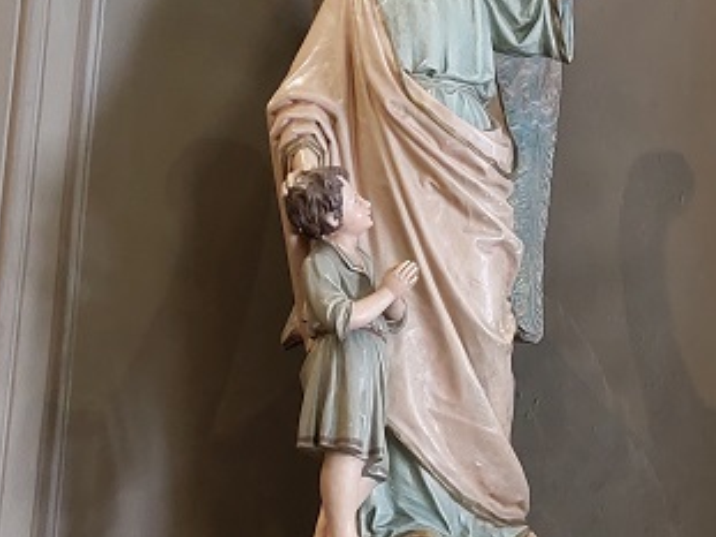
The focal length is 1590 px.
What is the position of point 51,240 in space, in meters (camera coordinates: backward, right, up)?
(-4.28, -0.82, 0.07)

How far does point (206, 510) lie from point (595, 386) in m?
1.15

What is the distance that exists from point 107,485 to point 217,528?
33 centimetres

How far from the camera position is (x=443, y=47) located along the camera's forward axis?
4.09m

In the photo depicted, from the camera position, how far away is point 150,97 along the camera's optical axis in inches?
185

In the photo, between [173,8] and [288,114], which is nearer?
[288,114]

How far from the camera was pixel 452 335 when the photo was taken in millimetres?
3883

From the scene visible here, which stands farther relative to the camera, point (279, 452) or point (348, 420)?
point (279, 452)

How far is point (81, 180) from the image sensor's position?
4.40 metres

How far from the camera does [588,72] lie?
482 cm

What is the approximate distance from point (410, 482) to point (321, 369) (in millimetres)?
375

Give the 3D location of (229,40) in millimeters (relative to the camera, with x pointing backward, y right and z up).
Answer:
(-4858, -387, 682)

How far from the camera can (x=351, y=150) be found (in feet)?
13.3

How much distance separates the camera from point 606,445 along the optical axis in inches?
174

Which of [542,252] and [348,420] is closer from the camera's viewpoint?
[348,420]

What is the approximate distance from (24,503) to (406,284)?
1.16 meters

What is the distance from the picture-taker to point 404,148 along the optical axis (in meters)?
3.99

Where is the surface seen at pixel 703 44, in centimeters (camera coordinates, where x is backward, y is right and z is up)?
(-462, 99, 64)

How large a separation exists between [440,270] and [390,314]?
8.9 inches

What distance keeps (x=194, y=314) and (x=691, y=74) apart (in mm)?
1586

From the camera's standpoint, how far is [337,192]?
371 centimetres
